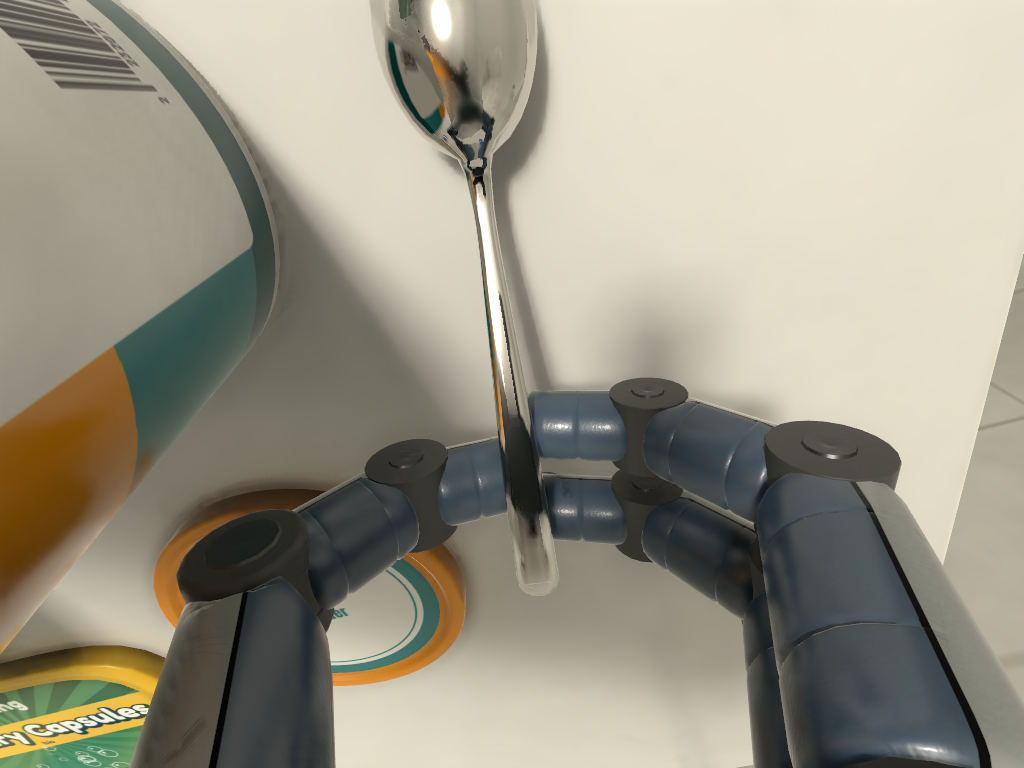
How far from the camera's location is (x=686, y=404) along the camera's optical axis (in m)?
0.09

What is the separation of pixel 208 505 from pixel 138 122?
124mm

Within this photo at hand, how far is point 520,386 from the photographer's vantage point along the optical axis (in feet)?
0.31

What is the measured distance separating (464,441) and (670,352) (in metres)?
0.07

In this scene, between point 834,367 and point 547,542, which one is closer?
point 547,542

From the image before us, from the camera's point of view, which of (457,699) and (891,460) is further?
(457,699)

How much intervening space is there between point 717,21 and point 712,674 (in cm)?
25.3

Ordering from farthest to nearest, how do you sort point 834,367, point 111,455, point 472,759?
1. point 472,759
2. point 834,367
3. point 111,455

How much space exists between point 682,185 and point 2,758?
39.5cm

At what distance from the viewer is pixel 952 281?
117 mm

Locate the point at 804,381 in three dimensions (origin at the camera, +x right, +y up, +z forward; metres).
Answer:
(0.083, 0.001, 0.132)

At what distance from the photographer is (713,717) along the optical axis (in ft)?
0.81

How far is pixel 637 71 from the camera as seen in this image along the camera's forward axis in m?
0.09

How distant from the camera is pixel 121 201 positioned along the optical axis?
60 millimetres

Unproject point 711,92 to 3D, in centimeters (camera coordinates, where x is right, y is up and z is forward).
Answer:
(4.0, 5.9, 9.4)

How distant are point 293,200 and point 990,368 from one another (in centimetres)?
19.1

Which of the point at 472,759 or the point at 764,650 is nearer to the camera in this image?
the point at 764,650

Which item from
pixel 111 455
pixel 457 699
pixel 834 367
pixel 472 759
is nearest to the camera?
pixel 111 455

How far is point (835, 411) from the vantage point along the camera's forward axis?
5.44 inches

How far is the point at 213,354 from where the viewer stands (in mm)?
83

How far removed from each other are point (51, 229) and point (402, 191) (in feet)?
0.21

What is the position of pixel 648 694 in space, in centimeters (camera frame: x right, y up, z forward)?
(6.8, -15.4, 23.0)

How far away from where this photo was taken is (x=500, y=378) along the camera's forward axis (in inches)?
3.77
